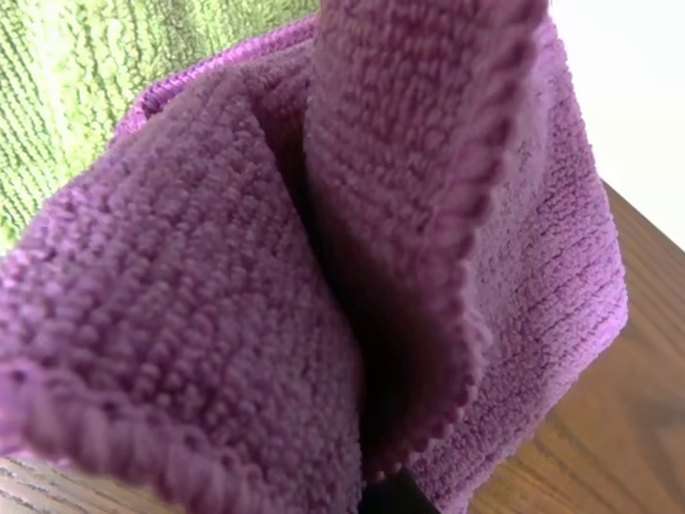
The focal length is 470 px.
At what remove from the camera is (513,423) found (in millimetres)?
106

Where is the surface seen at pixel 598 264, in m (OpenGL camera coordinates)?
(0.062, -0.002, -0.115)

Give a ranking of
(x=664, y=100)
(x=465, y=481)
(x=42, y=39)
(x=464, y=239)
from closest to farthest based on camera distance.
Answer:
1. (x=464, y=239)
2. (x=465, y=481)
3. (x=42, y=39)
4. (x=664, y=100)

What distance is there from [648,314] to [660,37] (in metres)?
0.15

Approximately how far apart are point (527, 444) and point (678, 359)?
0.12 meters

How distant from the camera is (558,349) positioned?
0.11 meters

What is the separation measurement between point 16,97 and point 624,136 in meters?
0.30

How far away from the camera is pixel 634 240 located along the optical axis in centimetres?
27.2

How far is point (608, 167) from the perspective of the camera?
0.931 feet

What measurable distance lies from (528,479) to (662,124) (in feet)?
0.65

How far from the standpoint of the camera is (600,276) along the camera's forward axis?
0.12m

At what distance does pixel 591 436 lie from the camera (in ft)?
0.79

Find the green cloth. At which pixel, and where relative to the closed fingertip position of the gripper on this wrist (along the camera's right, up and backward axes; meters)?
(36, 86), offset (-0.105, 0.095, -0.065)

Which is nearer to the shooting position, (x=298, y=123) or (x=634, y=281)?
(x=298, y=123)

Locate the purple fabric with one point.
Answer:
[337, 257]

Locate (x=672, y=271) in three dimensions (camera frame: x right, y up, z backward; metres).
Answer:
(0.197, -0.009, -0.282)

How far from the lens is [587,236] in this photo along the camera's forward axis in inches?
4.33

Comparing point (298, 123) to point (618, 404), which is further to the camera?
point (618, 404)

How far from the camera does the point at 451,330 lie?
0.210 ft
